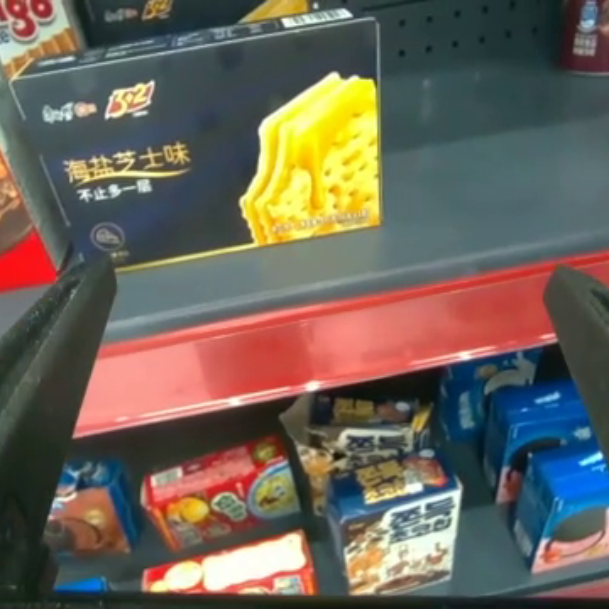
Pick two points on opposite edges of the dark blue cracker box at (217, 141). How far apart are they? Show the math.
Real size ≈ 15.3 cm
Opposite edges: (46, 170), (379, 114)
Size in pixels = √((379 − 46)² + (170 − 114)²) = 338 px
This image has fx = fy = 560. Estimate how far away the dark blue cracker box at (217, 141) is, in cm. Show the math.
Distance = focal length × real size ÷ size in pixels = 560 × 15.3 ÷ 338 = 25.3 cm
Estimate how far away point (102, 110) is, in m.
0.235
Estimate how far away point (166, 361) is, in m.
0.246
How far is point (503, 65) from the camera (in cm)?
46.7
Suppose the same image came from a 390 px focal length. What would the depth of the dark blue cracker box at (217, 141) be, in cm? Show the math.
Distance = focal length × real size ÷ size in pixels = 390 × 15.3 ÷ 338 = 17.7 cm
